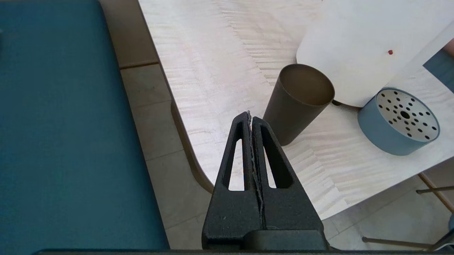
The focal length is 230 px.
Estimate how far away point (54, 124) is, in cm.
67.2
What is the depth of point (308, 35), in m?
0.45
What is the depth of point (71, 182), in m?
0.59
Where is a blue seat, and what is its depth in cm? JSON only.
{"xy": [78, 199], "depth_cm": 56.8}
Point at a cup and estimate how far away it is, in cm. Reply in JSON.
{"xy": [303, 92], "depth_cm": 34.7}
